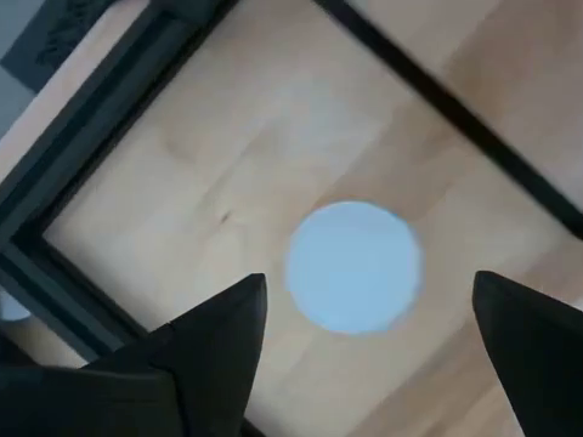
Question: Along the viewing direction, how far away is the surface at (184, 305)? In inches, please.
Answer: About 8.1 in.

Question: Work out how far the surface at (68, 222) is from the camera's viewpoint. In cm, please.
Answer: About 21.2 cm.

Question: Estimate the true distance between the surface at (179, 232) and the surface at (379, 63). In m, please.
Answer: About 0.129 m.

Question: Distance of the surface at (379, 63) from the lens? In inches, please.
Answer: About 7.3 in.

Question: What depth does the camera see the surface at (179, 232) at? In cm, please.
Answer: About 20.4 cm.

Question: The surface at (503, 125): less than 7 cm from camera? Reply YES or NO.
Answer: NO.

